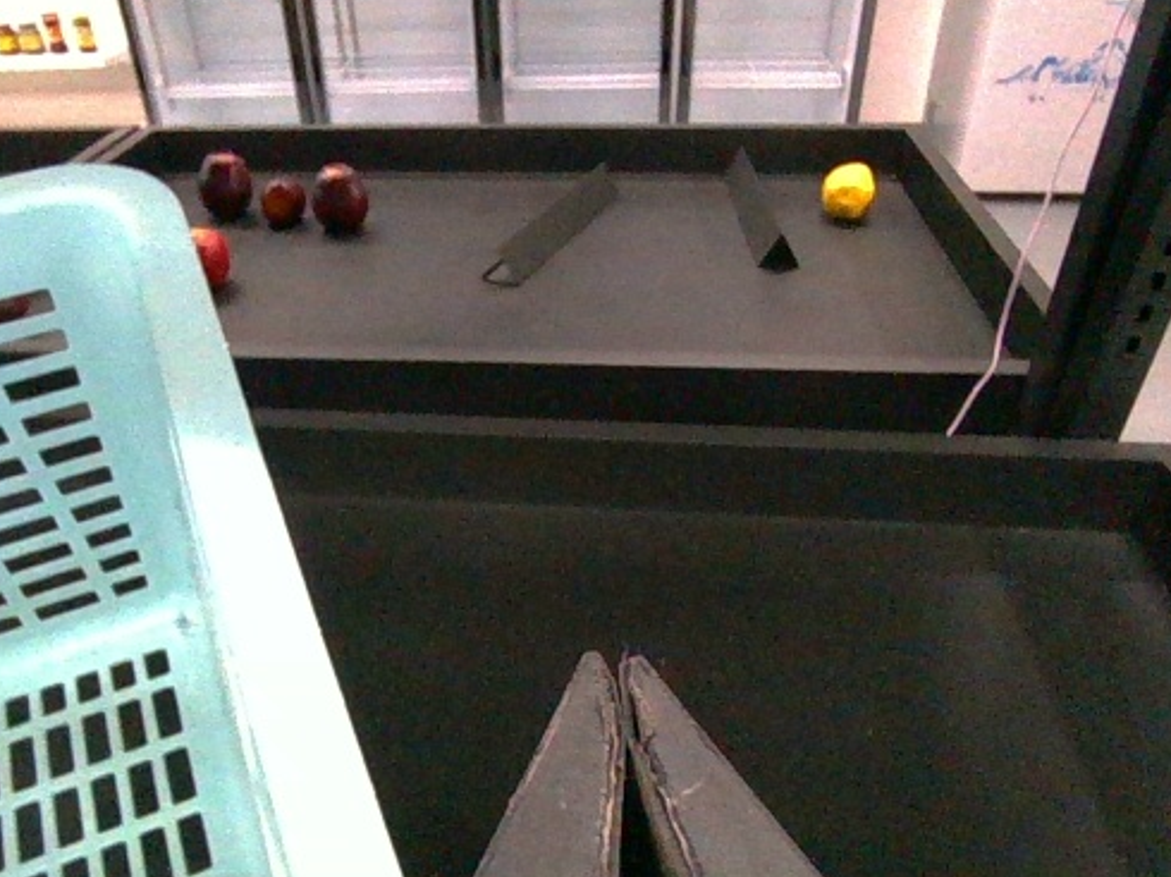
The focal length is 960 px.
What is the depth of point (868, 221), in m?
1.304
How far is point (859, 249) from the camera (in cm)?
121.4
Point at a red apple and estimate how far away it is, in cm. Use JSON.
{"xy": [225, 185], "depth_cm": 133.1}
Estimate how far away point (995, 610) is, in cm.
70.2
